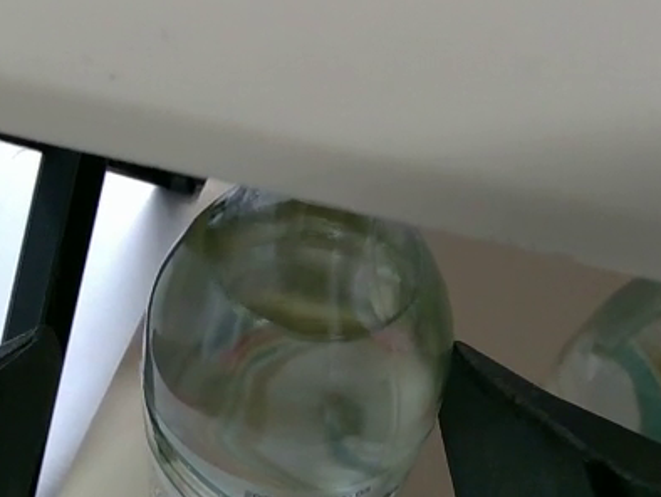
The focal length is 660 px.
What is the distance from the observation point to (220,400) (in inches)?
4.43

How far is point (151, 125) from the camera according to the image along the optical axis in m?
0.04

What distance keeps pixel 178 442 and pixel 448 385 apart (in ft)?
0.18

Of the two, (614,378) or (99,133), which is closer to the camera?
(99,133)

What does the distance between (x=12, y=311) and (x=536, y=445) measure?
155 mm

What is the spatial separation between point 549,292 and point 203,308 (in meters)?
0.23

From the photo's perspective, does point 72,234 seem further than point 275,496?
Yes

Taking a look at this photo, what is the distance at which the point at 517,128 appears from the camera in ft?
0.14

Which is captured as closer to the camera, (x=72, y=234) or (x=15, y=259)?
(x=72, y=234)

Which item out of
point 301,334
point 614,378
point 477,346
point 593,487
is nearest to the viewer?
point 593,487

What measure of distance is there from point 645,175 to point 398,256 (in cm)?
7.3

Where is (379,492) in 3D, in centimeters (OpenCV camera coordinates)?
(1.0, 4.8, 12.8)

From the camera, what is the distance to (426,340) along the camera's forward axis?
11.9 cm

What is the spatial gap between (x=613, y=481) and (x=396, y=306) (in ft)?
0.15

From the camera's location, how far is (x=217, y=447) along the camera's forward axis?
0.12 meters

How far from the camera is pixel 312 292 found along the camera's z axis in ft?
0.35

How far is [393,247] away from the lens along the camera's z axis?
114 millimetres

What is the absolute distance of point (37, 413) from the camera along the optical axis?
0.13m

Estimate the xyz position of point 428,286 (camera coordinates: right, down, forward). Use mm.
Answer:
(17, 7, 120)

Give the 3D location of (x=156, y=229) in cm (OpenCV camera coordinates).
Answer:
(-8.9, -1.0, 33.0)

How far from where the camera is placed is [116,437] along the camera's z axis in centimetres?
22.0

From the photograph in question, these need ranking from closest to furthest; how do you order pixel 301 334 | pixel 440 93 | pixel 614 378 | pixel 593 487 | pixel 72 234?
pixel 440 93 → pixel 593 487 → pixel 301 334 → pixel 614 378 → pixel 72 234
